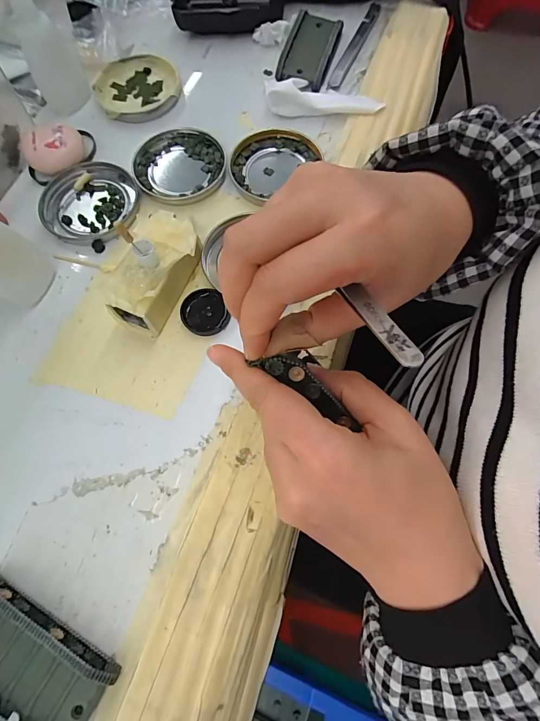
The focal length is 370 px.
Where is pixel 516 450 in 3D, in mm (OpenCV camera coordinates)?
(111, 40, 165)

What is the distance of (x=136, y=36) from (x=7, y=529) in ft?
1.551

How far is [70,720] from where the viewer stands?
0.610 ft

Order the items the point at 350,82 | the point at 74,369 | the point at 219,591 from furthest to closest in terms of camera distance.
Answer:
the point at 350,82 > the point at 74,369 > the point at 219,591

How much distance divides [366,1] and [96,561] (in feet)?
1.906

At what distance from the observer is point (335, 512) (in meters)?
0.153

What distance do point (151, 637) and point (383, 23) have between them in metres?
0.564

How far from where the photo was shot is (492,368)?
0.643ft

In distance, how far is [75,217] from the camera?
1.005ft

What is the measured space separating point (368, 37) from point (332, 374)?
1.254 feet

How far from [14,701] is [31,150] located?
0.374 metres

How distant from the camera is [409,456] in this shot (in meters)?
0.161

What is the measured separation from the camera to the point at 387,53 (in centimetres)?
36.0

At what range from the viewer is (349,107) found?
331mm

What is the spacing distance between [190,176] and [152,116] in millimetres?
83

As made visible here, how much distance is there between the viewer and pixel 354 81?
0.358 metres

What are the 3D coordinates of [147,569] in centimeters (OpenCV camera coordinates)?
(-7.2, 12.4, 21.7)

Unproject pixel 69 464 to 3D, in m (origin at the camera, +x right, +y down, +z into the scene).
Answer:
(-0.131, 0.068, 0.240)

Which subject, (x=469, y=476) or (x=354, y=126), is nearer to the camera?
(x=469, y=476)

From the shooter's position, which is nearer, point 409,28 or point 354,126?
point 354,126

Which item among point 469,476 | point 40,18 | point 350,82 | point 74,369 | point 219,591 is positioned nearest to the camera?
point 469,476

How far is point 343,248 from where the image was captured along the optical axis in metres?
0.135

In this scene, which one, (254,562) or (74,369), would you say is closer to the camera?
(254,562)
